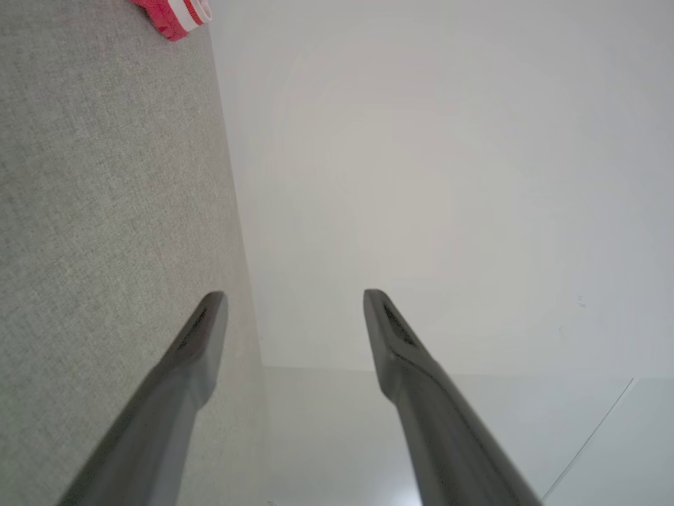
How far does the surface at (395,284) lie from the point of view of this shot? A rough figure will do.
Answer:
Roughly 26 inches.
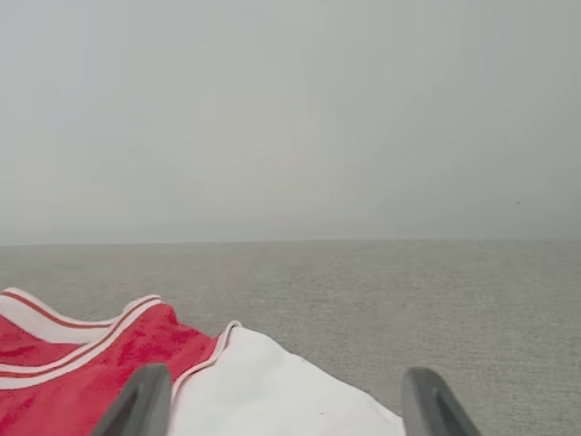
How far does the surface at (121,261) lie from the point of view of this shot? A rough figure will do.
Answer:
Roughly 18 inches.
